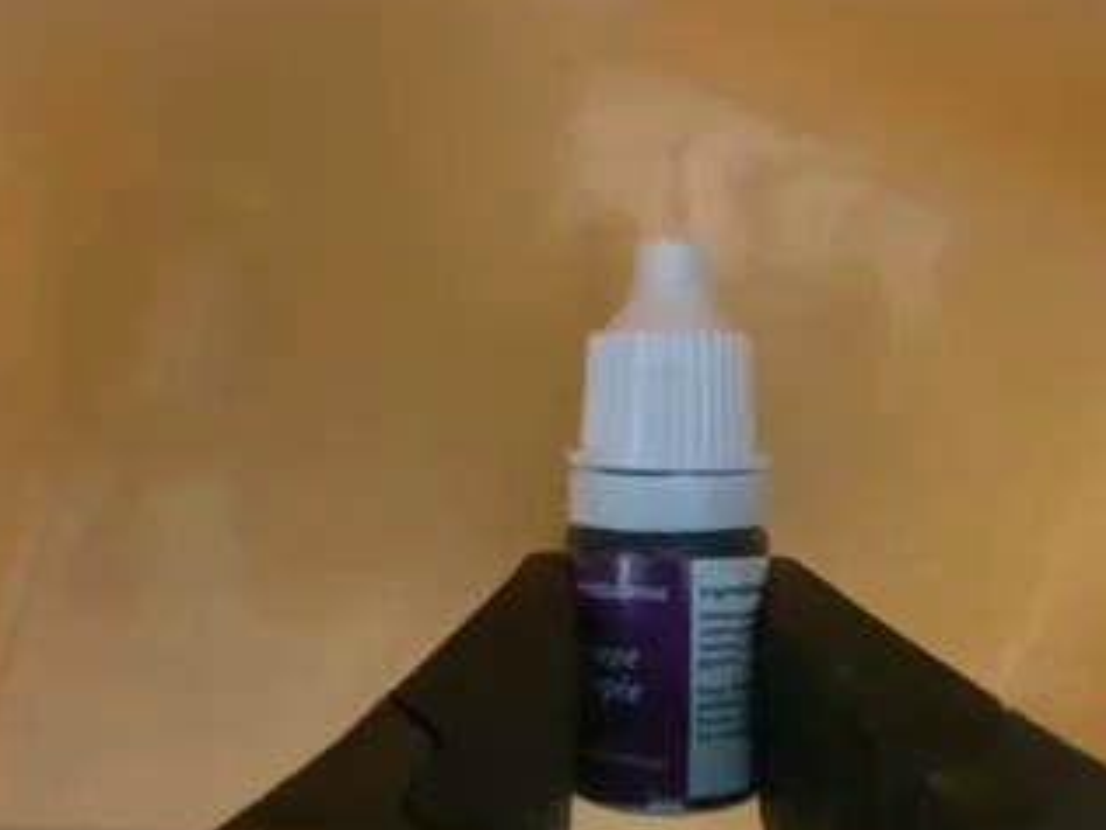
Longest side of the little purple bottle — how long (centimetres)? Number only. 5.0
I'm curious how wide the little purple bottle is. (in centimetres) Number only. 1.6
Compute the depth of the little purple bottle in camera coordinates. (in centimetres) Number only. 9.5
